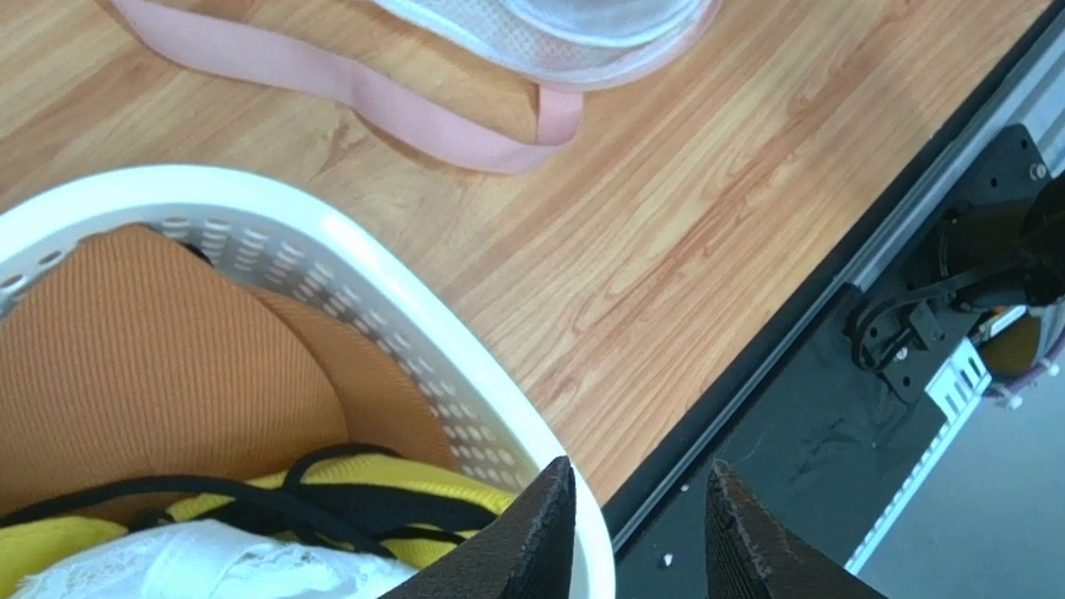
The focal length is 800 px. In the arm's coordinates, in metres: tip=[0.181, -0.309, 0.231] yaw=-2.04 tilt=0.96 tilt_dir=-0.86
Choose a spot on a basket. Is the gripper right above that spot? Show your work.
Basket: pixel (280, 242)
Where the gripper would land: (425, 418)
Gap right in the picture ~ -0.052 m
Gap up in the picture ~ 0.060 m
Picture right, in the arm's axes = (cos(yaw), sin(yaw)) = (cos(-2.04), sin(-2.04)) = (-0.452, -0.892)
Picture up, in the arm's axes = (-sin(yaw), cos(yaw)) = (0.892, -0.452)
Move = gap right * picture right + gap up * picture up = -0.052 * (-0.452, -0.892) + 0.060 * (0.892, -0.452) = (0.077, 0.019) m
Target = tip + move = (0.181, -0.309) + (0.077, 0.019) = (0.258, -0.290) m
Distance to move = sqrt(0.077**2 + 0.019**2) = 0.079 m
Lined up (within 0.02 m)? 0.079 >= 0.02, so no
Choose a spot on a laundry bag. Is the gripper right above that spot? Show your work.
Laundry bag: pixel (579, 36)
Where the gripper would land: (425, 418)
Gap right in the picture ~ 0.068 m
Gap up in the picture ~ 0.164 m
Picture right, in the arm's axes = (cos(yaw), sin(yaw)) = (cos(-2.04), sin(-2.04)) = (-0.452, -0.892)
Picture up, in the arm's axes = (-sin(yaw), cos(yaw)) = (0.892, -0.452)
Move = gap right * picture right + gap up * picture up = 0.068 * (-0.452, -0.892) + 0.164 * (0.892, -0.452) = (0.116, -0.135) m
Target = tip + move = (0.181, -0.309) + (0.116, -0.135) = (0.297, -0.444) m
Distance to move = sqrt(0.116**2 + (-0.135)**2) = 0.178 m
Lined up (within 0.02 m)? 0.178 >= 0.02, so no
